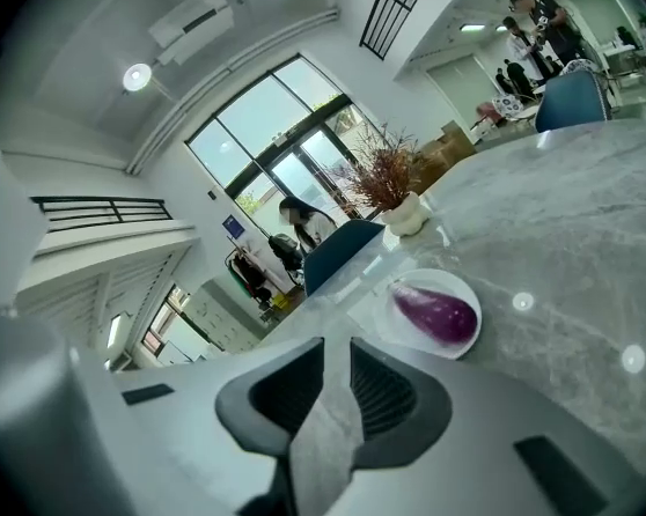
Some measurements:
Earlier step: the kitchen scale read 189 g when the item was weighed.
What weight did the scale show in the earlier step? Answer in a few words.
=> 189 g
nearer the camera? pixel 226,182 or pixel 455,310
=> It's pixel 455,310.
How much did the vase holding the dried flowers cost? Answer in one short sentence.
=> The photo can't show what the vase cost.
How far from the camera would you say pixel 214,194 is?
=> Estimated at 332.8 cm.
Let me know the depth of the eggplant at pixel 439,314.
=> Close to 14.2 cm.
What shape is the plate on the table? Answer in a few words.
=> Round
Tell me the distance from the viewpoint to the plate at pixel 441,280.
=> Approximately 21.7 cm.
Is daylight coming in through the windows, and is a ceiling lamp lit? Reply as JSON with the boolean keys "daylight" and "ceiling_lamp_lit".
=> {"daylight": true, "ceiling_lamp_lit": true}
